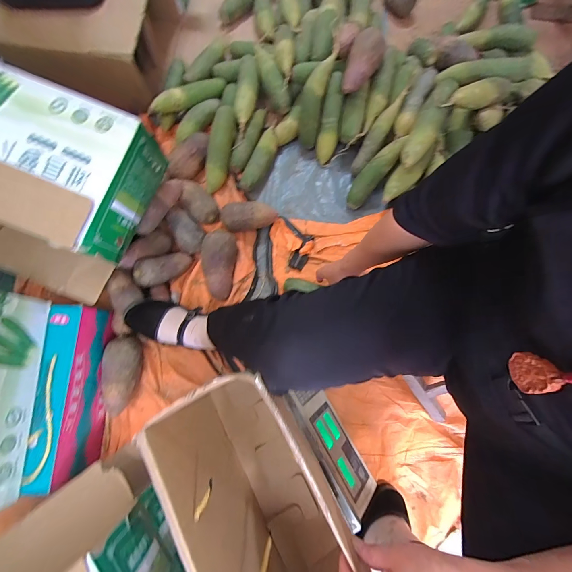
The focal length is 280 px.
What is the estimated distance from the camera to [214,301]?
706mm

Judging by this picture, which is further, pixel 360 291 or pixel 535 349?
pixel 360 291

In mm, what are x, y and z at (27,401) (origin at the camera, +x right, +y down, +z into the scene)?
(-467, 209, 509)

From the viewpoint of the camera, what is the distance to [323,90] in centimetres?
72.8

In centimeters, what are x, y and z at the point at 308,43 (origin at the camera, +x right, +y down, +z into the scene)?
(5.8, -64.2, 74.8)

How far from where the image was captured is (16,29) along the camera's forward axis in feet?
2.14

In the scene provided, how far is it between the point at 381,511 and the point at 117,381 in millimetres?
598

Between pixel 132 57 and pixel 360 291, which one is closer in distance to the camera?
pixel 360 291

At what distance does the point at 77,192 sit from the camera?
0.49 meters

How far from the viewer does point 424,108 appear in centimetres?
65.6

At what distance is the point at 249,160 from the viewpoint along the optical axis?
76.7cm

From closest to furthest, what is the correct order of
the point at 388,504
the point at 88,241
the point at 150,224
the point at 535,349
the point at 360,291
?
the point at 535,349 < the point at 360,291 < the point at 88,241 < the point at 388,504 < the point at 150,224

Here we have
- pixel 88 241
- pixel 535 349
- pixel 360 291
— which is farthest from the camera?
pixel 88 241

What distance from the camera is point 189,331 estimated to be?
0.59m

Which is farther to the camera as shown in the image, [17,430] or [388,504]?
[388,504]

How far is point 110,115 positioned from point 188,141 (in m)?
0.25

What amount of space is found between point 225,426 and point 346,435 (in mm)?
277

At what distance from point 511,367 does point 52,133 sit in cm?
74.1

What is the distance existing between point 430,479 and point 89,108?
1023 millimetres

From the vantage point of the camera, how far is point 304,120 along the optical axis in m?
0.77

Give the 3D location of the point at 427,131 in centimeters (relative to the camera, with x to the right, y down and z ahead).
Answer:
(32.4, -35.2, 64.7)

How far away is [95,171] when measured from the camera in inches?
19.30

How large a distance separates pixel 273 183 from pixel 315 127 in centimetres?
19.1
